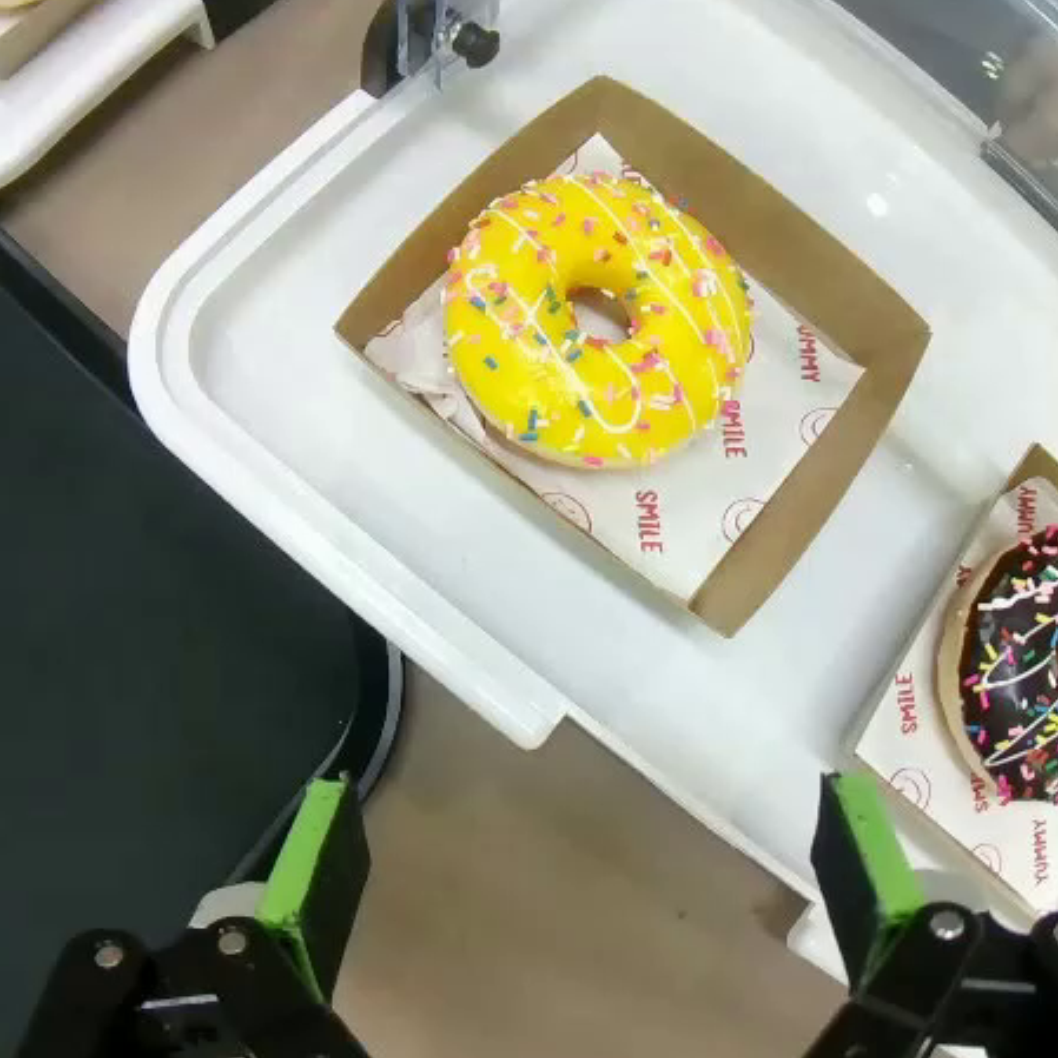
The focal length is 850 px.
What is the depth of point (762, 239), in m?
0.27
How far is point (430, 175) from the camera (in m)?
0.27
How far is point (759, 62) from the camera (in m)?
0.30
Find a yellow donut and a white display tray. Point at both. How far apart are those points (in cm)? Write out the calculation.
Yellow donut: at (585, 401), depth ≈ 23.1 cm
White display tray: at (486, 590), depth ≈ 24.6 cm
Offset across the image ≈ 6.0 cm
Depth offset = 24.6 − 23.1 = 1.5 cm
Straight-line distance = √(offset across the image² + depth offset²) = √(6.0² + 1.5²) = 6.2 cm
